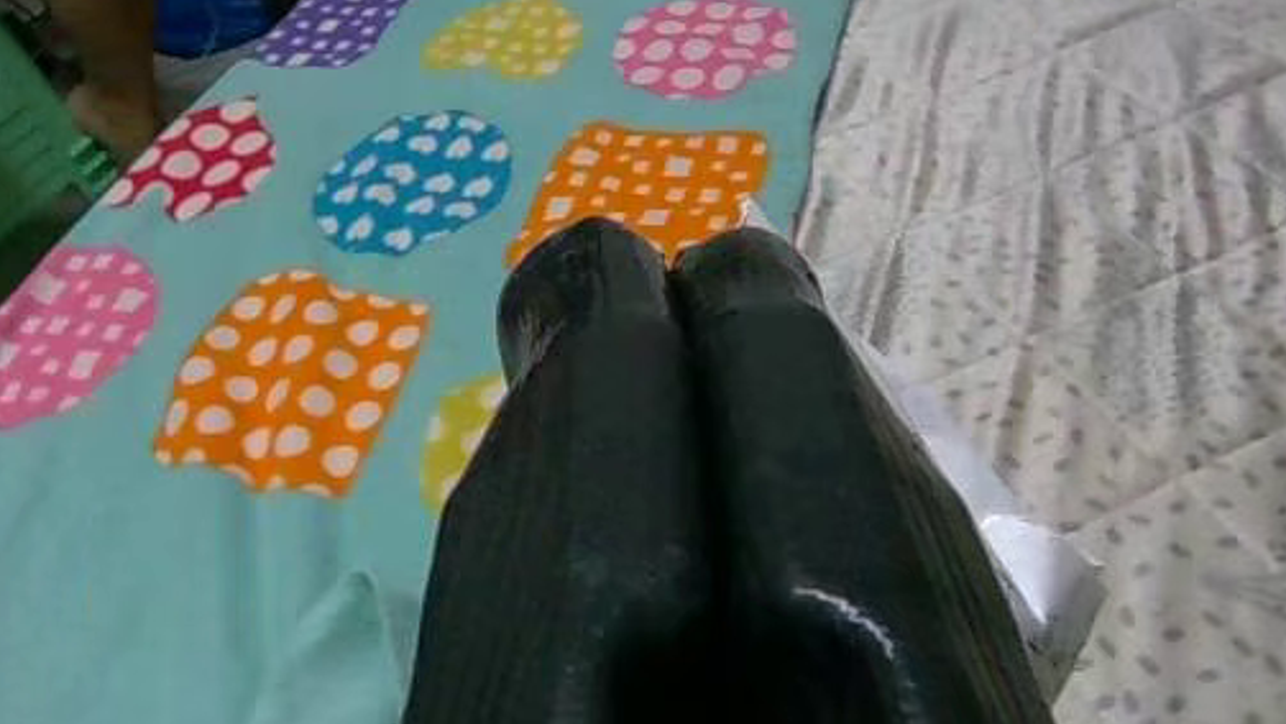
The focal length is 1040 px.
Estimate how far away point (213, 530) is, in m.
0.516
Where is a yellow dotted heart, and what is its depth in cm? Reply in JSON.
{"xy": [522, 39], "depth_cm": 79.0}
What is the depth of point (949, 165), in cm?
63.1
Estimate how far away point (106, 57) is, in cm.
114.5
